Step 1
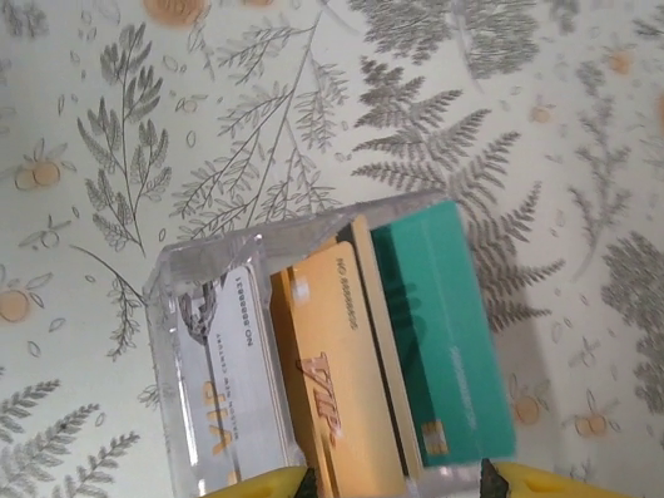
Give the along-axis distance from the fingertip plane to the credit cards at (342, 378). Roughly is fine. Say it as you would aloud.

seventy-one millimetres

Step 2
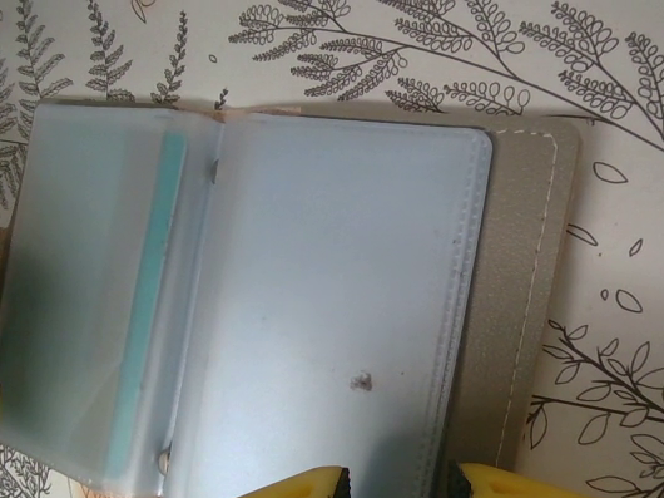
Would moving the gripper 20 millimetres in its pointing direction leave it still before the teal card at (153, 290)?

yes

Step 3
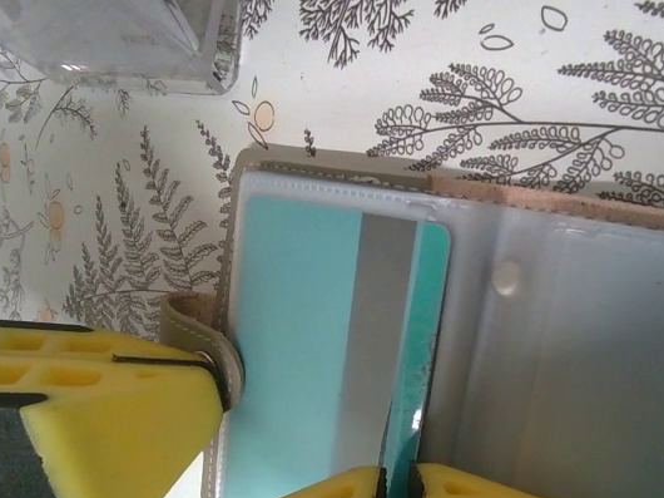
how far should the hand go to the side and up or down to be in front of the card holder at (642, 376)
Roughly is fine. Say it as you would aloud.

right thirty-four millimetres; up thirty-two millimetres

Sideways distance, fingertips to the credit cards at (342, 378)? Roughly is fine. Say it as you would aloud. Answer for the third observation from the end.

left eighteen millimetres

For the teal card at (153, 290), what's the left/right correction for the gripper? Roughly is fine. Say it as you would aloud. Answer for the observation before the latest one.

left fifty-nine millimetres

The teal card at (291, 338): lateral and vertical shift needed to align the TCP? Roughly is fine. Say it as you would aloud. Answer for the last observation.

left twenty-four millimetres; up eighteen millimetres

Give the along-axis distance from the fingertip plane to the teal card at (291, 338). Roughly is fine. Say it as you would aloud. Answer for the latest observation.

twenty-six millimetres

